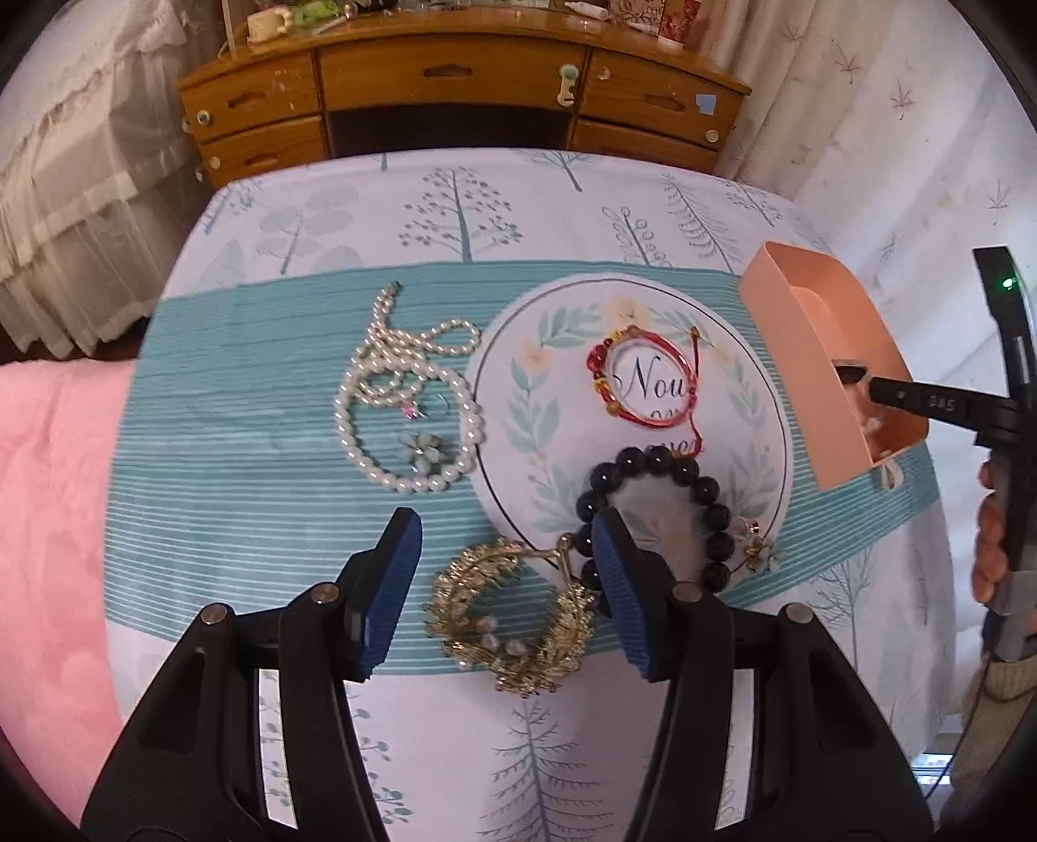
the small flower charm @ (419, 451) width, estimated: 2.0 cm
